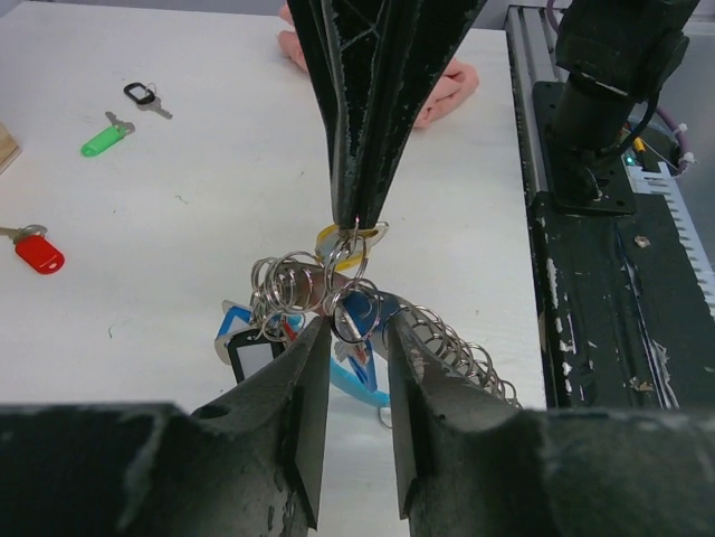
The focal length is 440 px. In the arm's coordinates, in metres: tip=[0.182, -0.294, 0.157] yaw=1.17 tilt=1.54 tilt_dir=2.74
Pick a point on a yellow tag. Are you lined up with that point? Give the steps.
Yellow tag: pixel (329, 237)
Where the gripper would land if lowered straight down: (357, 325)
Error right in the picture ~ -0.008 m
Error up in the picture ~ 0.016 m
Picture right, in the arm's axes = (cos(yaw), sin(yaw)) = (cos(1.17), sin(1.17)) = (0.390, 0.921)
Picture up, in the arm's axes = (-sin(yaw), cos(yaw)) = (-0.921, 0.390)
Move = error right * picture right + error up * picture up = -0.008 * (0.390, 0.921) + 0.016 * (-0.921, 0.390) = (-0.018, -0.001) m
Target = tip + move = (0.182, -0.294) + (-0.018, -0.001) = (0.164, -0.295) m
Distance to move = sqrt((-0.018)**2 + (-0.001)**2) = 0.018 m
Lined up (within 0.02 m)? 0.018 < 0.02, so yes
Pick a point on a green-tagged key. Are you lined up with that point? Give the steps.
Green-tagged key: pixel (120, 129)
Where the gripper would land if lowered straight down: (357, 325)
Error right in the picture ~ -0.254 m
Error up in the picture ~ 0.314 m
Picture right, in the arm's axes = (cos(yaw), sin(yaw)) = (cos(1.17), sin(1.17)) = (0.390, 0.921)
Picture up, in the arm's axes = (-sin(yaw), cos(yaw)) = (-0.921, 0.390)
Move = error right * picture right + error up * picture up = -0.254 * (0.390, 0.921) + 0.314 * (-0.921, 0.390) = (-0.388, -0.111) m
Target = tip + move = (0.182, -0.294) + (-0.388, -0.111) = (-0.206, -0.405) m
Distance to move = sqrt((-0.388)**2 + (-0.111)**2) = 0.404 m
Lined up (within 0.02 m)? 0.404 >= 0.02, so no
